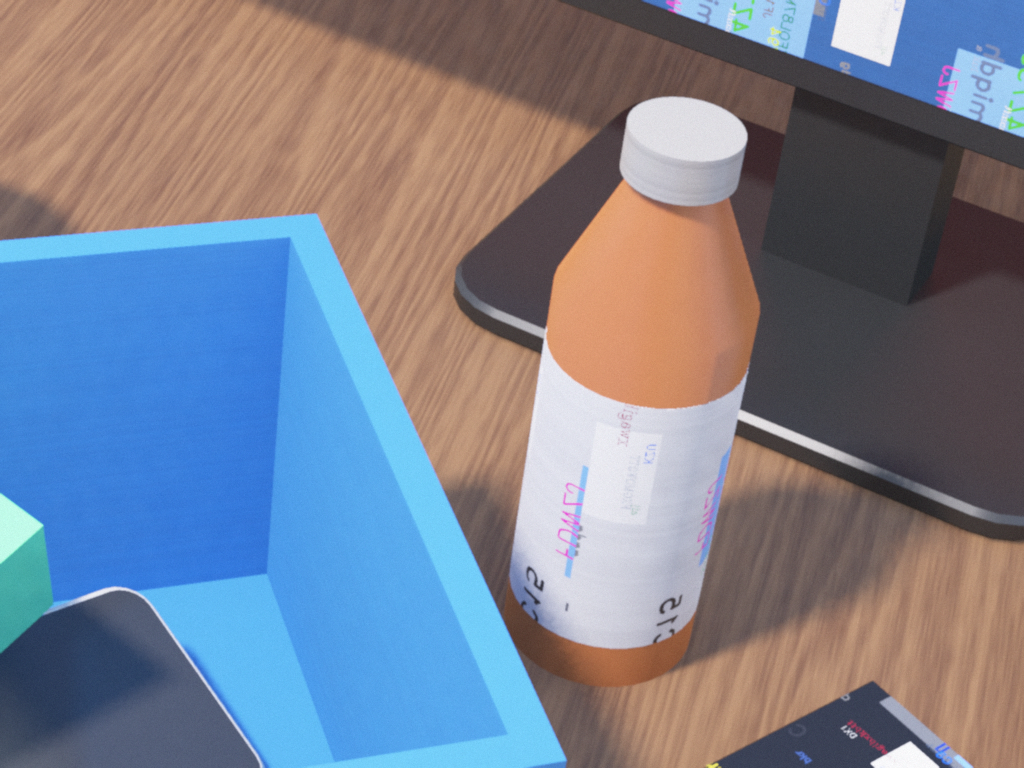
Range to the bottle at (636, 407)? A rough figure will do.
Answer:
62 centimetres.
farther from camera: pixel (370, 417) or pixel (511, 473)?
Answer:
Pixel (511, 473).
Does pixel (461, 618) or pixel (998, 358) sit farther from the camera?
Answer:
Pixel (998, 358).
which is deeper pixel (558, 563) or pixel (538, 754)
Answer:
Pixel (558, 563).
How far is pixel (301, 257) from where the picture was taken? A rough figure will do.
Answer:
62 centimetres.
